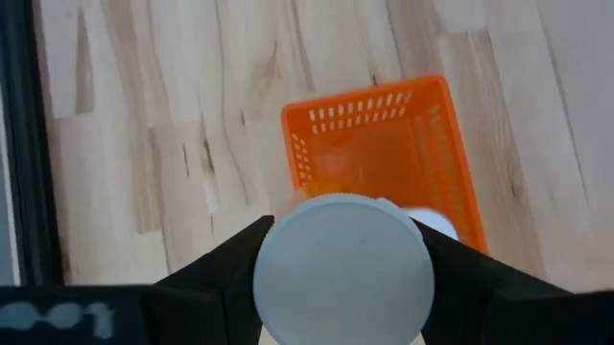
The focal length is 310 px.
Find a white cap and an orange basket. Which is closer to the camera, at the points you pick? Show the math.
White cap: at (343, 281), depth ≈ 7.7 cm
Orange basket: at (374, 144), depth ≈ 25.8 cm
Compare the depths: 7.7 < 25.8
Closer to the camera: white cap
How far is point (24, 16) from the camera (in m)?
0.284
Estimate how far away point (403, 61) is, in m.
0.263
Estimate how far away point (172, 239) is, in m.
0.266
